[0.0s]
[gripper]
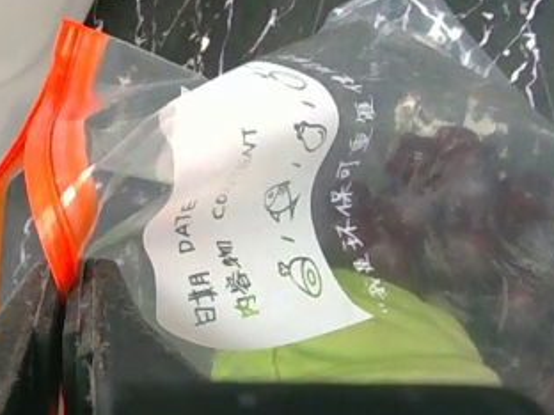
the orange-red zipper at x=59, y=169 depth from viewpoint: 4.8 inches
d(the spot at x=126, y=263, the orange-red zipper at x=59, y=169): 1.0 inches
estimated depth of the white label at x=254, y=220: 6.2 inches
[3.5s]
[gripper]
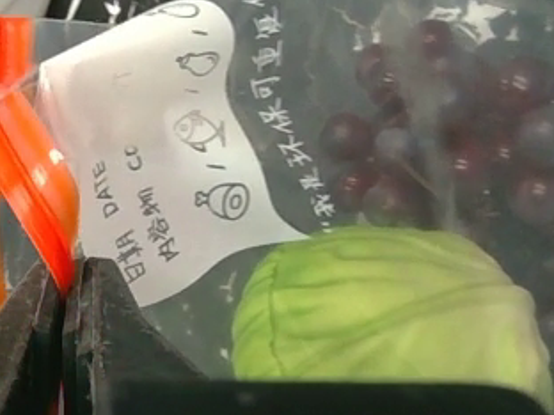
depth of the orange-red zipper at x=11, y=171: 4.8 inches
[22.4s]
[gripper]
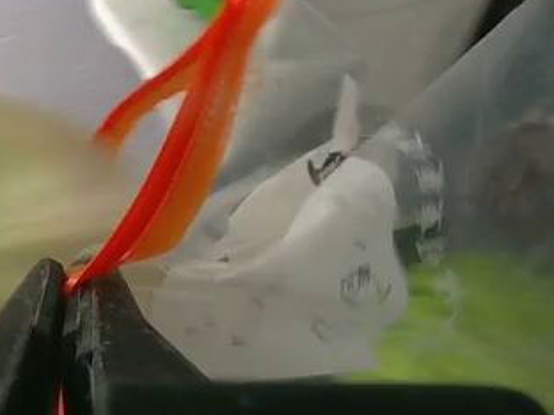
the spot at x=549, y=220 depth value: 13.5 inches
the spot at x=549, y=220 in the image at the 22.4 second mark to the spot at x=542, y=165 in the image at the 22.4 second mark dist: 0.9 inches
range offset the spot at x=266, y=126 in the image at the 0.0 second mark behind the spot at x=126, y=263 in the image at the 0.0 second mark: 1.0 inches
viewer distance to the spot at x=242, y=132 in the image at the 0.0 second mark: 6.2 inches
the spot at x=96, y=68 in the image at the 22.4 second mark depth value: 28.4 inches
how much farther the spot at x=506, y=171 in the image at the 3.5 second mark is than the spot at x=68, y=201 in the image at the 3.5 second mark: 6.6 inches
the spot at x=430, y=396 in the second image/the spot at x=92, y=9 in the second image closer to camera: The spot at x=430, y=396 in the second image
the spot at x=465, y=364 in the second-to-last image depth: 9.1 inches
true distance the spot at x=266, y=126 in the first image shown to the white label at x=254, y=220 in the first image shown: 0.8 inches
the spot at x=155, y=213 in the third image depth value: 5.7 inches
